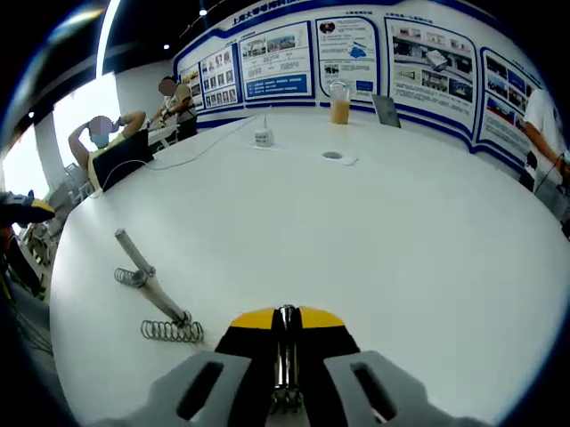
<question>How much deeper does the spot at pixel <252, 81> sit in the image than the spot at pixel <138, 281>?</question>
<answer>About 205.8 cm</answer>
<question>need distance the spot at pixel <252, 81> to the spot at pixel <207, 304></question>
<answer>About 292.4 cm</answer>
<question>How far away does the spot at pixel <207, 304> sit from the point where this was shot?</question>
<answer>About 12.6 cm</answer>
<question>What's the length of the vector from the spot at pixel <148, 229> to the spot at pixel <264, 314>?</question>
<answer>About 21.3 cm</answer>
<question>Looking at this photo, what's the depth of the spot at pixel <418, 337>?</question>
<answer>About 8.9 cm</answer>
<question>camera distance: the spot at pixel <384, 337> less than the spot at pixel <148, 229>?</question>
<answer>Yes</answer>
